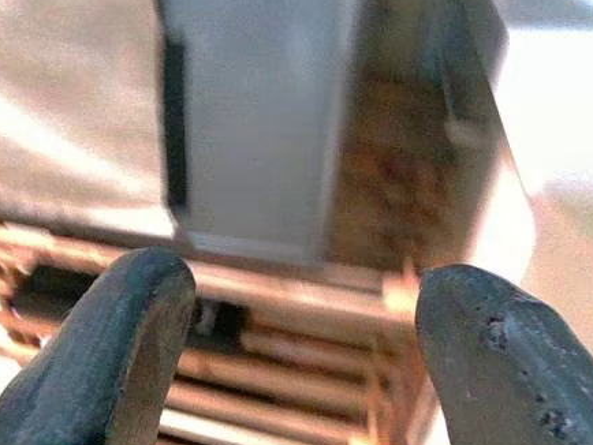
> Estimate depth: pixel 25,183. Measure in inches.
Pixel 25,183 sits 14.5 in from the camera.
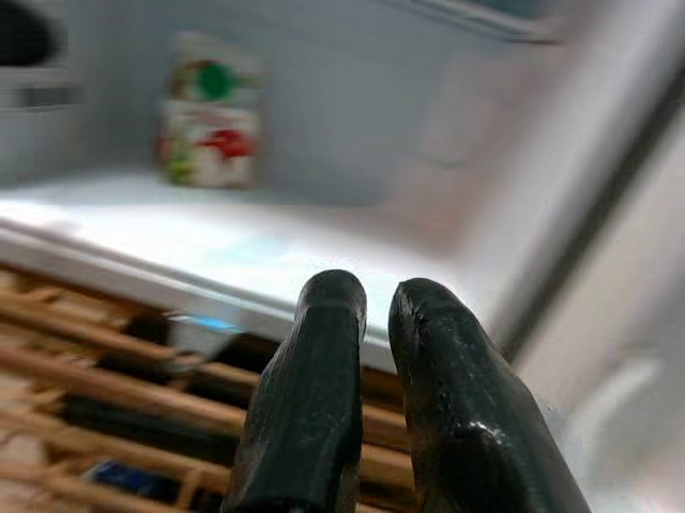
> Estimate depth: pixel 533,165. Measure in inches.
Pixel 533,165 sits 10.4 in from the camera.
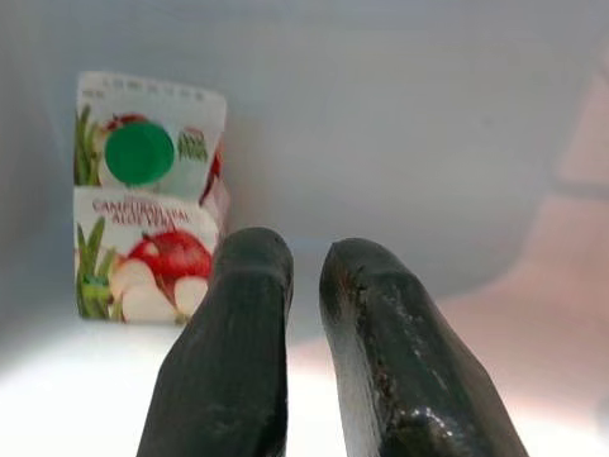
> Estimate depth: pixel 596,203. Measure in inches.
Pixel 596,203 sits 10.7 in from the camera.
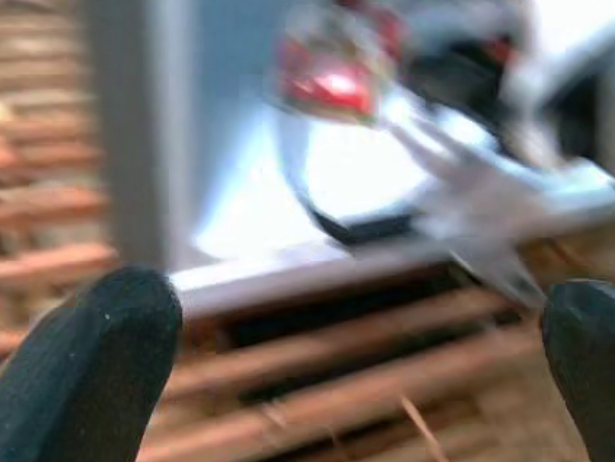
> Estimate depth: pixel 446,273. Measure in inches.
Pixel 446,273 sits 13.0 in from the camera.
